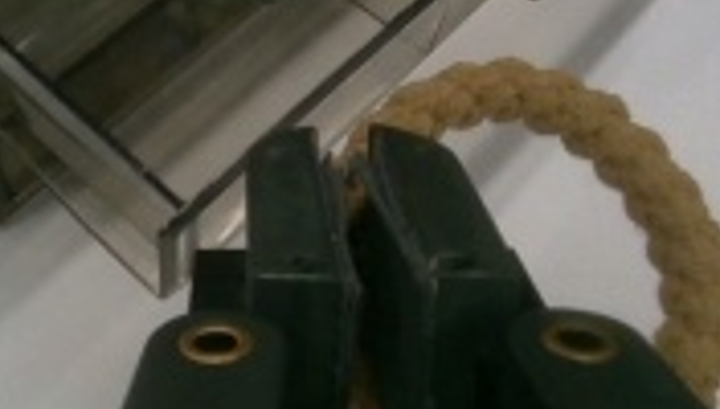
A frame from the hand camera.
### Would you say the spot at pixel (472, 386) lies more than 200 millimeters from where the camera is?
No.

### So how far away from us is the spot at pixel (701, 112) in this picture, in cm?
Approximately 28.6 centimeters.

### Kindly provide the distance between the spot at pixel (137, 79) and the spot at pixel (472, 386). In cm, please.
Approximately 19.3 centimeters.

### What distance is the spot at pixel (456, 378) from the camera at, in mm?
Approximately 80 millimeters.

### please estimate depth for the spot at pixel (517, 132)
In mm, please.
Approximately 273 millimeters.

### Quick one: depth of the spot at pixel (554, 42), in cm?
Approximately 29.2 centimeters.

